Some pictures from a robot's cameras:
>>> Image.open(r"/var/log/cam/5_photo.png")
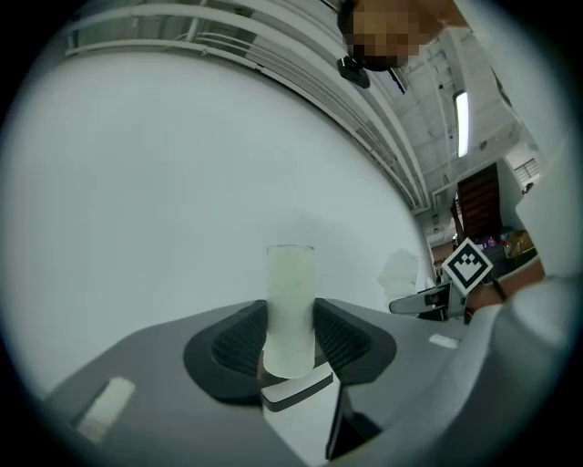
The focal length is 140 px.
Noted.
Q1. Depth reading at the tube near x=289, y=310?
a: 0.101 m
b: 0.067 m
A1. a: 0.101 m

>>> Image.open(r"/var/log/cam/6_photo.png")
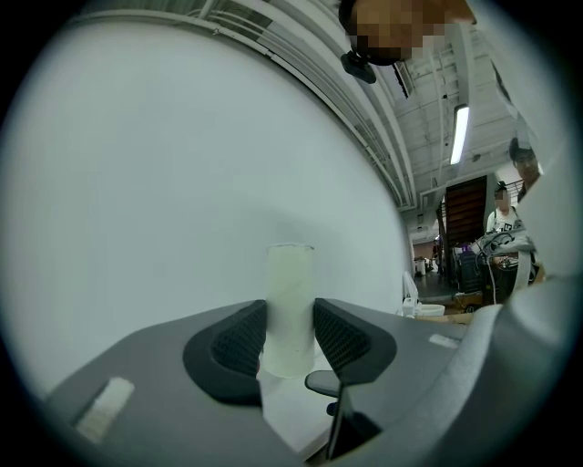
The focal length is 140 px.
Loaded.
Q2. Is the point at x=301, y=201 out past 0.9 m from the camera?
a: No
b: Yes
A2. a: No

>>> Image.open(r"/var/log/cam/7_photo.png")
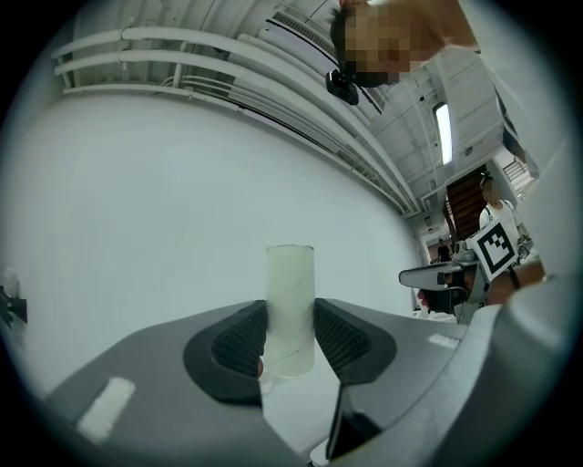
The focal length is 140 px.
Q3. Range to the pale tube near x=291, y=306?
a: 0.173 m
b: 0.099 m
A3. b: 0.099 m

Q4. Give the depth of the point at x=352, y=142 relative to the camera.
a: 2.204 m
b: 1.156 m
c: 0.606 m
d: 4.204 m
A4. b: 1.156 m

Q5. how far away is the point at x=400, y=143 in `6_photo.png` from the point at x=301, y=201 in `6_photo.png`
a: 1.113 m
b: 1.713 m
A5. b: 1.713 m

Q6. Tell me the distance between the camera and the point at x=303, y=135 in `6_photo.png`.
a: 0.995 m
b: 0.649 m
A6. b: 0.649 m

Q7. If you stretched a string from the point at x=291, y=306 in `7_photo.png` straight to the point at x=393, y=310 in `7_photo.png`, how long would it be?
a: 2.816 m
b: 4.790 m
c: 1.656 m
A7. c: 1.656 m

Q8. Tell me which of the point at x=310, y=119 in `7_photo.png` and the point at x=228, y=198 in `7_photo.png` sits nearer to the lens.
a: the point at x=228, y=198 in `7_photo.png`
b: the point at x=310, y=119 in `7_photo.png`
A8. a: the point at x=228, y=198 in `7_photo.png`

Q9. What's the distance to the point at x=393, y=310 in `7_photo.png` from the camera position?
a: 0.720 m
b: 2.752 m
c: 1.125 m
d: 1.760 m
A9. c: 1.125 m

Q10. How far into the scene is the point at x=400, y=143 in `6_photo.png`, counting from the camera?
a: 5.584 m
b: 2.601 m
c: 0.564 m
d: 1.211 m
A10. d: 1.211 m

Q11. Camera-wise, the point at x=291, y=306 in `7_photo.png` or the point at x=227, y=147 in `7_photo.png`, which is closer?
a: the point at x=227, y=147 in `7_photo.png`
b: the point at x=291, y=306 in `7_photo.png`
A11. b: the point at x=291, y=306 in `7_photo.png`

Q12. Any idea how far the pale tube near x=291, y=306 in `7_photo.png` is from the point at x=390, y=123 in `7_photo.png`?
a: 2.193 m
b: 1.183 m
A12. a: 2.193 m

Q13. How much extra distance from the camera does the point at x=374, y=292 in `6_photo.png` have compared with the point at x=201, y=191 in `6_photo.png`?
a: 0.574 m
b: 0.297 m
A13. a: 0.574 m

